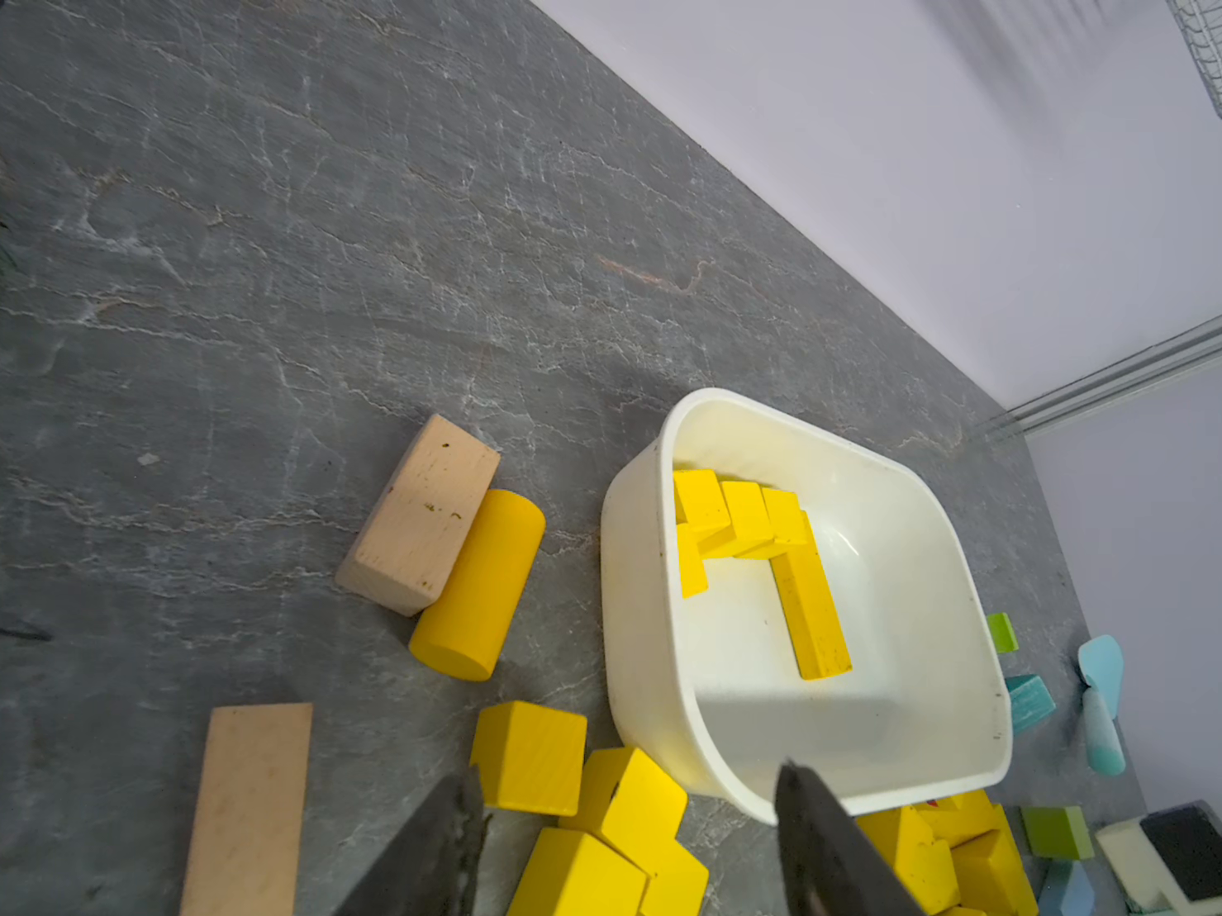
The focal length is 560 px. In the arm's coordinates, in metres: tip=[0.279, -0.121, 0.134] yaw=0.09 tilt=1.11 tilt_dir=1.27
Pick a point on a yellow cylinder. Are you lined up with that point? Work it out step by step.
Yellow cylinder: pixel (458, 638)
Where the gripper would land if it went straight down: (391, 810)
Error right in the image ≈ 0.004 m
Error up in the image ≈ 0.047 m
Image right, in the arm's axes = (cos(yaw), sin(yaw)) = (cos(0.09), sin(0.09)) = (0.996, 0.090)
Image up, in the arm's axes = (-sin(yaw), cos(yaw)) = (-0.090, 0.996)
Move = error right × image right + error up × image up = 0.004 × (0.996, 0.090) + 0.047 × (-0.090, 0.996) = (0.000, 0.047) m
Goal = tip + move = (0.279, -0.121) + (0.000, 0.047) = (0.279, -0.074) m
Distance to move = √(0.000² + 0.047²) = 0.047 m
Lined up (within 0.02 m)? 0.047 ≥ 0.02, so no
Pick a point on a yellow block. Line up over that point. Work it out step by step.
Yellow block: pixel (579, 893)
Where the gripper would land if it went straight down: (391, 810)
Error right in the image ≈ 0.053 m
Error up in the image ≈ -0.021 m
Image right, in the arm's axes = (cos(yaw), sin(yaw)) = (cos(0.09), sin(0.09)) = (0.996, 0.090)
Image up, in the arm's axes = (-sin(yaw), cos(yaw)) = (-0.090, 0.996)
Move = error right × image right + error up × image up = 0.053 × (0.996, 0.090) + (-0.021) × (-0.090, 0.996) = (0.055, -0.016) m
Goal = tip + move = (0.279, -0.121) + (0.055, -0.016) = (0.334, -0.137) m
Distance to move = √(0.055² + (-0.016)²) = 0.057 m
Lined up before moving (within 0.02 m)? 0.057 ≥ 0.02, so no
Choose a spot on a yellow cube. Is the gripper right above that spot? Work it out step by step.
Yellow cube: pixel (634, 799)
Where the gripper would land if it went straight down: (391, 810)
Error right in the image ≈ 0.075 m
Error up in the image ≈ 0.003 m
Image right, in the arm's axes = (cos(yaw), sin(yaw)) = (cos(0.09), sin(0.09)) = (0.996, 0.090)
Image up, in the arm's axes = (-sin(yaw), cos(yaw)) = (-0.090, 0.996)
Move = error right × image right + error up × image up = 0.075 × (0.996, 0.090) + 0.003 × (-0.090, 0.996) = (0.074, 0.010) m
Goal = tip + move = (0.279, -0.121) + (0.074, 0.010) = (0.353, -0.111) m
Distance to move = √(0.074² + 0.010²) = 0.075 m
Lined up (within 0.02 m)? 0.075 ≥ 0.02, so no
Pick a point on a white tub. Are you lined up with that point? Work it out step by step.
White tub: pixel (899, 731)
Where the gripper would land if it went straight down: (391, 810)
Error right in the image ≈ 0.296 m
Error up in the image ≈ 0.042 m
Image right, in the arm's axes = (cos(yaw), sin(yaw)) = (cos(0.09), sin(0.09)) = (0.996, 0.090)
Image up, in the arm's axes = (-sin(yaw), cos(yaw)) = (-0.090, 0.996)
Move = error right × image right + error up × image up = 0.296 × (0.996, 0.090) + 0.042 × (-0.090, 0.996) = (0.291, 0.068) m
Goal = tip + move = (0.279, -0.121) + (0.291, 0.068) = (0.570, -0.053) m
Distance to move = √(0.291² + 0.068²) = 0.299 m
Lined up (within 0.02 m)? 0.299 ≥ 0.02, so no
